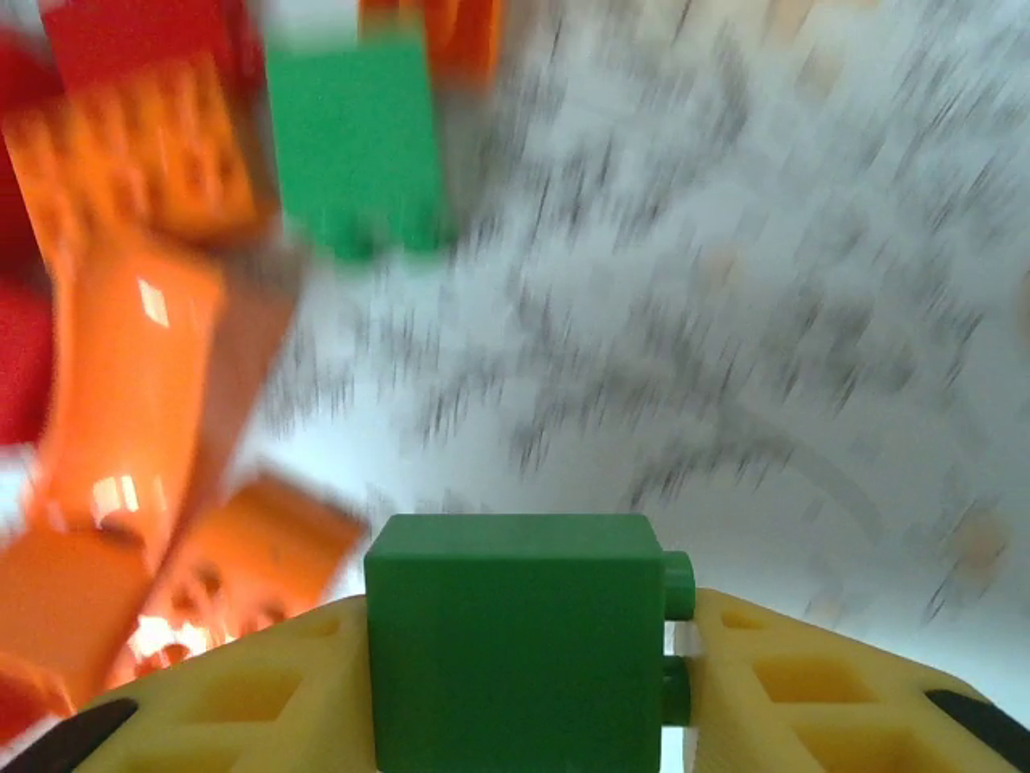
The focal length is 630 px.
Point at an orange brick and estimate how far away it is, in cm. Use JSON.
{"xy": [152, 148], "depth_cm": 13.4}
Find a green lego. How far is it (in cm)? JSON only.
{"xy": [517, 627], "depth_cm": 8.0}
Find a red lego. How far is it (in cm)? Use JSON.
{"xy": [26, 322], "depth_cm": 12.2}
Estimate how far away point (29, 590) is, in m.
0.13
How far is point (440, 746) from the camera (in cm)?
8.1
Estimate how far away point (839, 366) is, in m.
0.15
